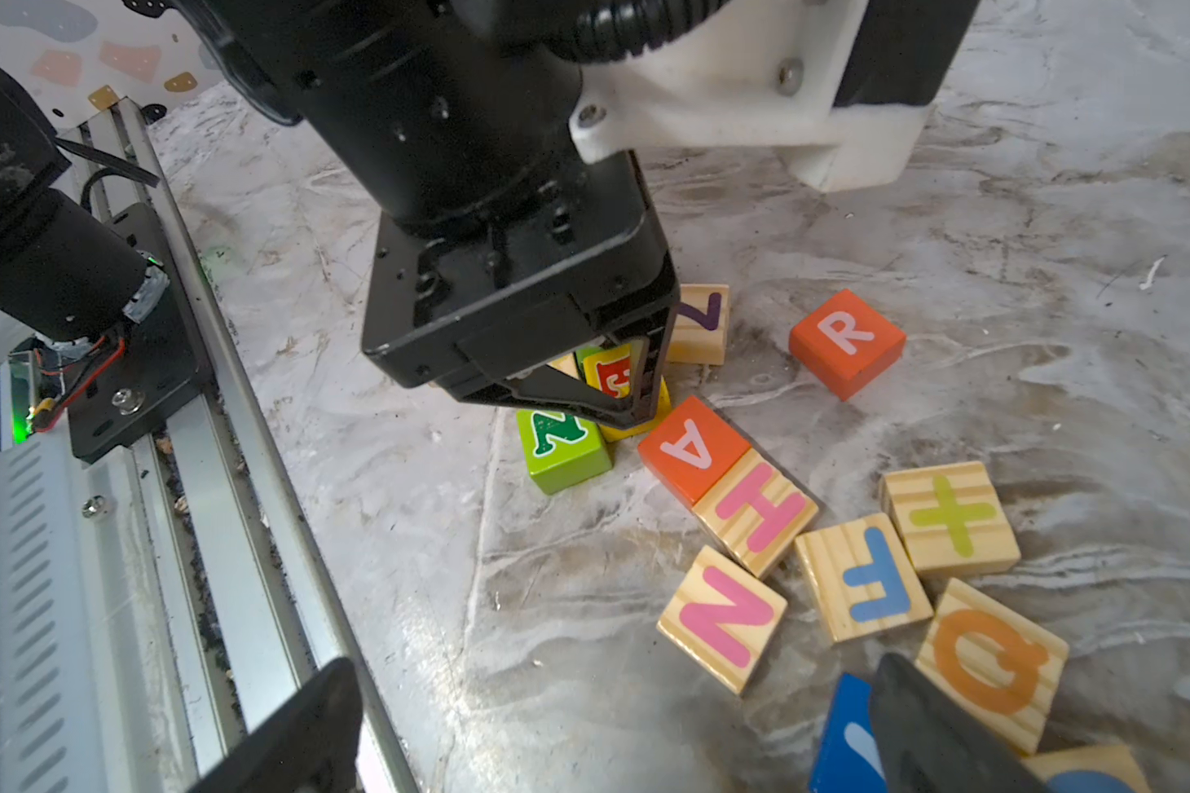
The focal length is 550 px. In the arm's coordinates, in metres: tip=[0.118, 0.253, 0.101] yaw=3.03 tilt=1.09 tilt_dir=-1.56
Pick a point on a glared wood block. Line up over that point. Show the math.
Glared wood block: at (870, 594)
Where the gripper would land: (685, 730)
Offset right in the image ~ 0.058 m
Offset up in the image ~ 0.031 m
Image right, in the arm's axes = (cos(yaw), sin(yaw)) = (cos(3.03), sin(3.03)) = (-0.994, 0.111)
Image up, in the arm's axes = (-sin(yaw), cos(yaw)) = (-0.111, -0.994)
Move = offset right * image right + offset up * image up = 0.058 * (-0.994, 0.111) + 0.031 * (-0.111, -0.994) = (-0.061, -0.024) m
New position = tip + move = (0.118, 0.253) + (-0.061, -0.024) = (0.057, 0.229) m
Length of the move = sqrt((-0.061)**2 + (-0.024)**2) = 0.066 m
Already lined up (within 0.02 m)? 0.066 >= 0.02, so no
